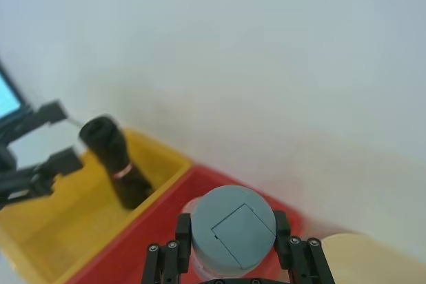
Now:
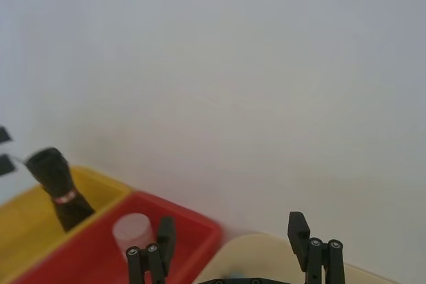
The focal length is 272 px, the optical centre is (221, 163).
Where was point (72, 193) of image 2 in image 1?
[128, 166]
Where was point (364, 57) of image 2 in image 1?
out of view
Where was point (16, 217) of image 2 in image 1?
[70, 184]
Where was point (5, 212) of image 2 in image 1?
[59, 180]
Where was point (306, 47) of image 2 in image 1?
out of view
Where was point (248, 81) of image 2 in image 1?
[407, 55]
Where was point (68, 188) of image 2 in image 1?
[124, 162]
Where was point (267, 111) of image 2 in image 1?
[424, 101]
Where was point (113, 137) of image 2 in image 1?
[172, 102]
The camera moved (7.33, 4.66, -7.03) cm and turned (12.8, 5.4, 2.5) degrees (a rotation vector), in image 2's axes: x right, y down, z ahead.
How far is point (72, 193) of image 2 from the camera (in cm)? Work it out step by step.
Match in image 1: (128, 166)
Lens distortion: small
With the camera's turn undone = (128, 166) rotated by (-12.8, -5.4, -2.5) degrees = (96, 234)
Shift in y = 234 - 193 = 41 px
Pixels from centre = 234 - 163 = 71 px
Depth = (focal length · move down - pixels from centre · move ahead) / shift = (272 · 4.66 - 71 · (-7.03)) / 41 = (1267.52 - (-499.13)) / 41 = 1766.65 / 41 = 43.1 cm
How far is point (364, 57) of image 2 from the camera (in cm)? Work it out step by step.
Match in image 1: out of view, so can't triangulate
Depth by eye ≈ 20.2 cm
